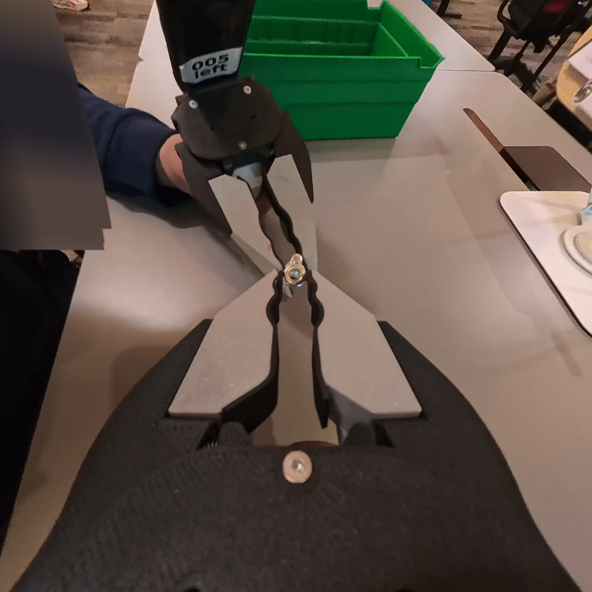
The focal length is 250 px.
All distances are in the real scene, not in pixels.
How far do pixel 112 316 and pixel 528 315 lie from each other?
41.8 cm

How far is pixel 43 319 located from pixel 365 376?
0.354 meters

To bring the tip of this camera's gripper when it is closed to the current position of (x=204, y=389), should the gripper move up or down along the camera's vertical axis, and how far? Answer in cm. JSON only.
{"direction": "down", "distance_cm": 4.0}

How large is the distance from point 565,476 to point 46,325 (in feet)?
1.644

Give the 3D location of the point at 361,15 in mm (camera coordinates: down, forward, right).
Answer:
(-459, 406, 107)

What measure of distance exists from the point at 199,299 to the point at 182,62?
172 millimetres

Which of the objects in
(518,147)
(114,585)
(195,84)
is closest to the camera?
(114,585)

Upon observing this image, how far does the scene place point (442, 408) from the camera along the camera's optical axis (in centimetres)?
6.5

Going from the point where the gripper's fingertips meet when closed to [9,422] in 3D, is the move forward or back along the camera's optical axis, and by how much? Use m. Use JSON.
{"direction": "forward", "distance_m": 0.076}

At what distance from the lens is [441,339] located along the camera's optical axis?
0.800 feet

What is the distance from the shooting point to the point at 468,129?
1.419 ft

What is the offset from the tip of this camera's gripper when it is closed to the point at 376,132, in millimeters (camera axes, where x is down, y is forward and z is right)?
(-239, 232, 125)

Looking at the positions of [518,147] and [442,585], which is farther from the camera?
[518,147]

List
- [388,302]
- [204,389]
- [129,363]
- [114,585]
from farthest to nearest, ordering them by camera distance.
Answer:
[388,302] → [129,363] → [204,389] → [114,585]

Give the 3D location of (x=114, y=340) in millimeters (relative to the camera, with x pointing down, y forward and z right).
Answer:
(39, 217, -158)

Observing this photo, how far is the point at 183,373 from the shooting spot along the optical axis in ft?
0.241

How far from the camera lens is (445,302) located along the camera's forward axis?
26.4 centimetres

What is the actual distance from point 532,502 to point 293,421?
0.189 metres

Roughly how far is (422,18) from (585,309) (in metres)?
0.887

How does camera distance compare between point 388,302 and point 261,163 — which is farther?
point 388,302

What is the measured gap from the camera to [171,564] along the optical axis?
3.8cm

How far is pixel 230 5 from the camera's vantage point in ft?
0.378

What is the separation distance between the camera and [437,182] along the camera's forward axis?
357mm

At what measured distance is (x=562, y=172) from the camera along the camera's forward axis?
1.294 feet

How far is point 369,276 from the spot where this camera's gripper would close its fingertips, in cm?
14.4

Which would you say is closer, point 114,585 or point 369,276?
point 114,585

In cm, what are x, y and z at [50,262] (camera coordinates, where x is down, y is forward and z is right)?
(-4.2, 31.0, -30.6)
